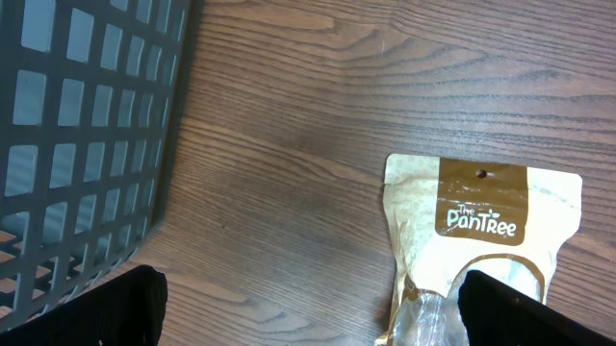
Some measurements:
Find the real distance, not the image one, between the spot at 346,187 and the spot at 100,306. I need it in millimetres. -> 236 millimetres
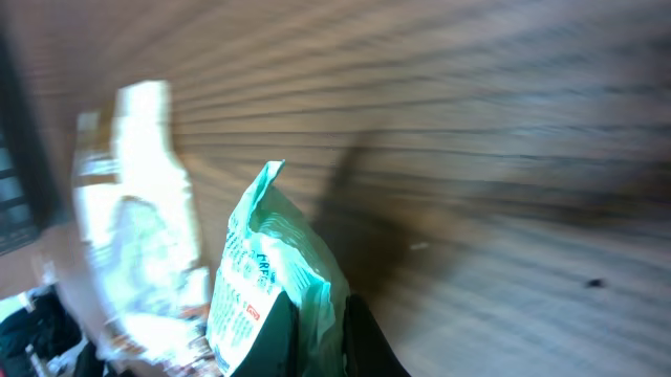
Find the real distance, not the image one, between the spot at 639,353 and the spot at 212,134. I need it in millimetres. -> 191 millimetres
